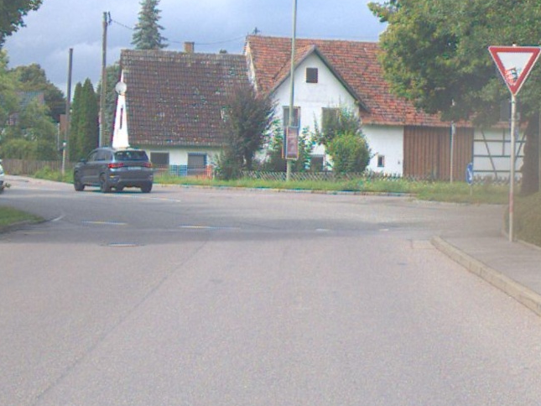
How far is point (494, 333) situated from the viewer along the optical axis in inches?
458

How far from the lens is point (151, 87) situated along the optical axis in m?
77.1

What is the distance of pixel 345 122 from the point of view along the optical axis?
2586 inches

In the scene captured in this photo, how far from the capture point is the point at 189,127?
75.8 m

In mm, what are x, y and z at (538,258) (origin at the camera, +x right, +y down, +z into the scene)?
(3603, 718, 18056)

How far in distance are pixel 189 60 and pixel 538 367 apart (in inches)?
2757

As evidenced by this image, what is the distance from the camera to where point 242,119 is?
2407 inches

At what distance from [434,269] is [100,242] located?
7.78 metres

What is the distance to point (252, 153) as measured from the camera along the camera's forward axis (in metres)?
62.1

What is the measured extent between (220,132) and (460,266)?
189 ft

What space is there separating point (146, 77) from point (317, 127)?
33.3 feet

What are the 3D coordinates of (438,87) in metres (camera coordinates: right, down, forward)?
(5.42, -3.54, 43.34)

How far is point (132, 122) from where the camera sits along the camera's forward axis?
75358 mm

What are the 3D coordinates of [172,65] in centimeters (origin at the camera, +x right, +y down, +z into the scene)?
(-562, -761, 7845)

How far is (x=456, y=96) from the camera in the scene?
4050 cm

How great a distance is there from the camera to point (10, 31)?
2505 cm
